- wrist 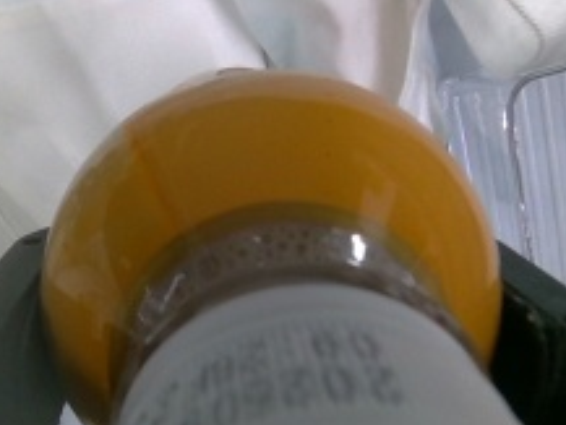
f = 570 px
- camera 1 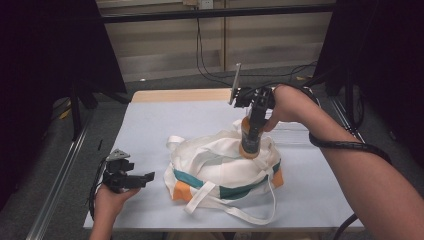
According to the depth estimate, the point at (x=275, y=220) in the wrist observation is 2.8 inches from the camera.
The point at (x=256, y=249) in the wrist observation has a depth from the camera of 2.6 inches.
